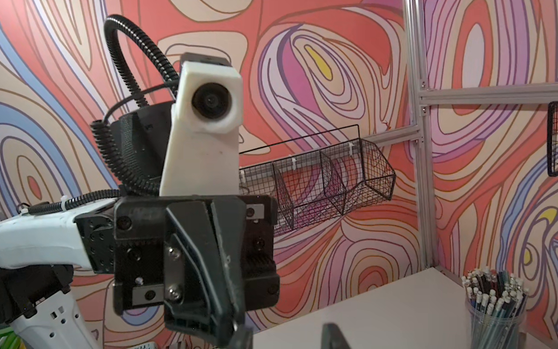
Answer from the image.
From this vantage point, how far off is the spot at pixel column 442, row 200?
823 millimeters.

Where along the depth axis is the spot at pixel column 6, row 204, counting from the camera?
637 millimeters.

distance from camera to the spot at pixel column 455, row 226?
797 millimeters.

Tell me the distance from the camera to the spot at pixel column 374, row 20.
751 millimeters.

